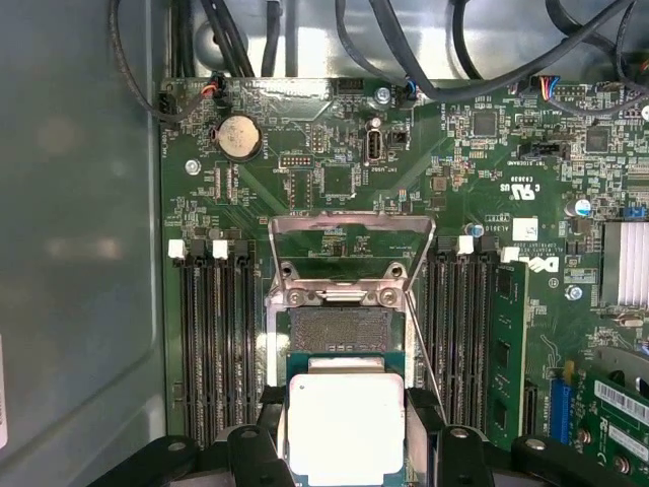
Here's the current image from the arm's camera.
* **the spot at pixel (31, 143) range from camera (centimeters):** 11.5
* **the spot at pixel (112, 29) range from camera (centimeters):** 15.7
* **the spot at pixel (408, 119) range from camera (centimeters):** 20.4
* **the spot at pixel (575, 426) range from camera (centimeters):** 19.8
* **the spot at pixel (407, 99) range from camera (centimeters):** 19.2
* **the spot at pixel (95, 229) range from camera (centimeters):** 15.0
